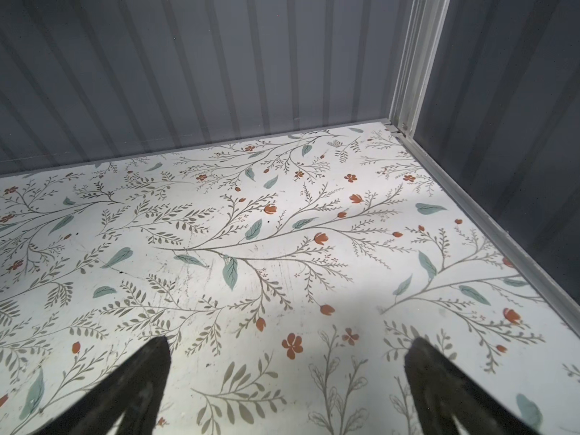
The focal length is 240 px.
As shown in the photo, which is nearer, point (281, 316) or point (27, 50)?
point (281, 316)

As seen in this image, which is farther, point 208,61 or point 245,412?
point 208,61

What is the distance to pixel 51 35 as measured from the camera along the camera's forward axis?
1.070ft

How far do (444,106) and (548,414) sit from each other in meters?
0.353

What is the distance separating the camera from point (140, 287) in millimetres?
238

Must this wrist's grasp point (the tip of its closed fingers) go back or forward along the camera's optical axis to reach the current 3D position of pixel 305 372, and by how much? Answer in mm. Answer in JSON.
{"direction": "forward", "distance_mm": 85}

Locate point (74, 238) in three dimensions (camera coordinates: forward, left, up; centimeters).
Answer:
(29.0, 25.9, -2.3)

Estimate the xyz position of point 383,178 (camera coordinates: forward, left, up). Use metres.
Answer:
(0.323, -0.123, 0.049)

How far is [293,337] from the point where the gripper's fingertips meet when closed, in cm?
11.0

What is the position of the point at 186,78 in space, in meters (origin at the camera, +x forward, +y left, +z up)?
(0.384, 0.165, 0.208)

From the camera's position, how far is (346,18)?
36.1cm

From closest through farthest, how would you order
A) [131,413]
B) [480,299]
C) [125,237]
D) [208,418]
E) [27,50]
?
[131,413] < [208,418] < [480,299] < [125,237] < [27,50]

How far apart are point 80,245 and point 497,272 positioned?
0.436m

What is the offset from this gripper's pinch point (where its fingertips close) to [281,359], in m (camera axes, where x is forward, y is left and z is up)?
(0.092, 0.005, -0.052)

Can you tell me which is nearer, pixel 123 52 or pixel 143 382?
pixel 143 382

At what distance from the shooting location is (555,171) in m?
0.238

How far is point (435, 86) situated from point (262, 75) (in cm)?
27.6

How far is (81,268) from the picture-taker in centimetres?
25.9

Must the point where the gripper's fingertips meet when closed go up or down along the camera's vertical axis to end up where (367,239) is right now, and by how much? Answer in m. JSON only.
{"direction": "up", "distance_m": 0.027}

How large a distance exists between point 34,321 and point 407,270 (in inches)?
13.61

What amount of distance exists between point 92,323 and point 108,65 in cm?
34.6

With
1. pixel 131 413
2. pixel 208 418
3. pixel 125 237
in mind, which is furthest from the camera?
pixel 125 237

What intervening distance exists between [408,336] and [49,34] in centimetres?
54.6

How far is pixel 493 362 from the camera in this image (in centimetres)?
17.6

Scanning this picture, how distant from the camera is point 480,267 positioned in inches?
8.90

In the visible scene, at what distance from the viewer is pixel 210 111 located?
42.1 centimetres

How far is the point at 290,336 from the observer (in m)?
0.198
